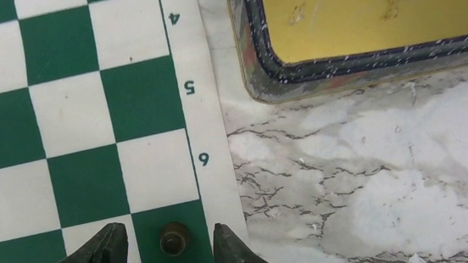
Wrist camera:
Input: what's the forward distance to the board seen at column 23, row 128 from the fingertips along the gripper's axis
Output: About 2.5 in
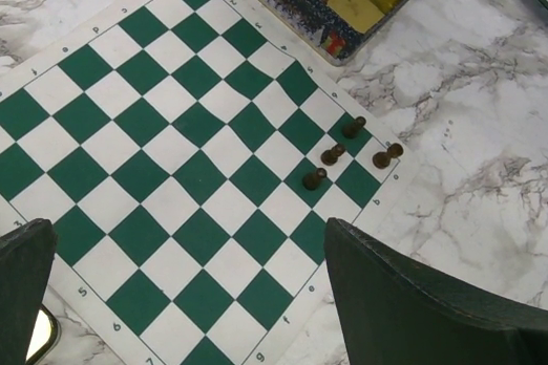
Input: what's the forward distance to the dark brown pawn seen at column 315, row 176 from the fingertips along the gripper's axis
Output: About 7.1 in
